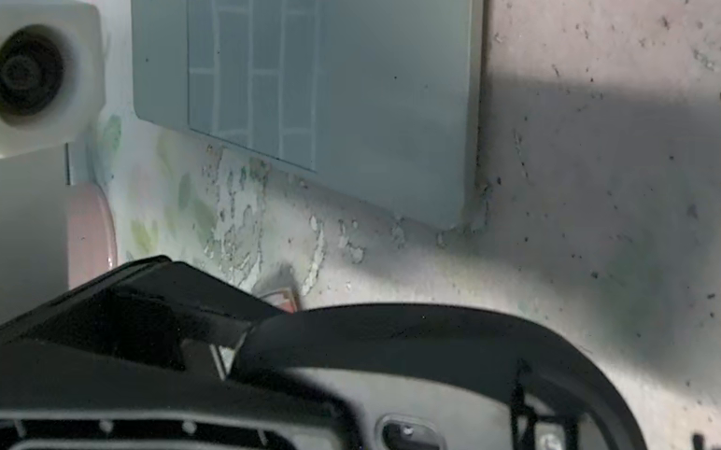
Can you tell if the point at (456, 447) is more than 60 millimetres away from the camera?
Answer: Yep
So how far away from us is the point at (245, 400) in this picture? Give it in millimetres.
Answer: Approximately 135 millimetres
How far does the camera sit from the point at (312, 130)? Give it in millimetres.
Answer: Approximately 267 millimetres
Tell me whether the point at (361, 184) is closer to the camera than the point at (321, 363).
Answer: Nope
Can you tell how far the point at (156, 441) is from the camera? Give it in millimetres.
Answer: Approximately 138 millimetres
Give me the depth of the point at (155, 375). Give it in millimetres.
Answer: Approximately 145 millimetres
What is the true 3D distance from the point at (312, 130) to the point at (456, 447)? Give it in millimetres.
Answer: Approximately 170 millimetres
